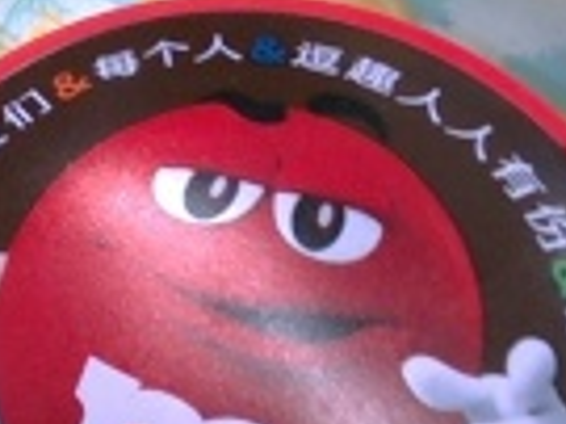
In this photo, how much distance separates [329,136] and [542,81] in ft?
0.367

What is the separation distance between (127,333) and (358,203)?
0.057ft

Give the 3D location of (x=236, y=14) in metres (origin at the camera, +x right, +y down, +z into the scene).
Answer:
(-0.004, -0.015, 0.069)

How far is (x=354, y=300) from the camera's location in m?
0.058

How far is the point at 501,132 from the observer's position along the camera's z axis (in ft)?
0.212

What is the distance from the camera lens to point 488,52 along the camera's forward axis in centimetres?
17.0

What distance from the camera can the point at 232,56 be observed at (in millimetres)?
67

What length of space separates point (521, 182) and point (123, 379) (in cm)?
2.9

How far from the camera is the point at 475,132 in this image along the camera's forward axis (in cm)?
6.4

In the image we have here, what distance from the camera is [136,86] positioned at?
6.6cm

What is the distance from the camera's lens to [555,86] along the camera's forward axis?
0.166m

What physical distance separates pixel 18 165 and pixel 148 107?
0.034 ft

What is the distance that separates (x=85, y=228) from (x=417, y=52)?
27 mm

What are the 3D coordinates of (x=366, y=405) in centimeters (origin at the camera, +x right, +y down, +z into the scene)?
(0.5, 1.1, 5.5)

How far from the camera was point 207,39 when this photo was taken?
0.068m

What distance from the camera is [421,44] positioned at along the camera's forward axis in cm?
6.8

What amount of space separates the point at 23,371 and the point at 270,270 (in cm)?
1.7

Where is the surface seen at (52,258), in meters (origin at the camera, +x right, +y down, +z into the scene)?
(-0.016, 0.003, 0.059)
